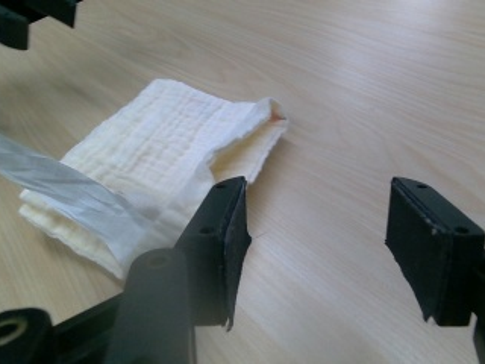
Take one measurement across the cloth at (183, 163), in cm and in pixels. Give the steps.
Actual size ≈ 18.1 cm
Edges: (25, 218), (285, 128)
Size in pixels = sqrt((285 - 25)^2 + (218 - 128)^2) = 275 px
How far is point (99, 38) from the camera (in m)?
0.407
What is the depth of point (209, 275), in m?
0.073
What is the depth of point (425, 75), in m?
0.274
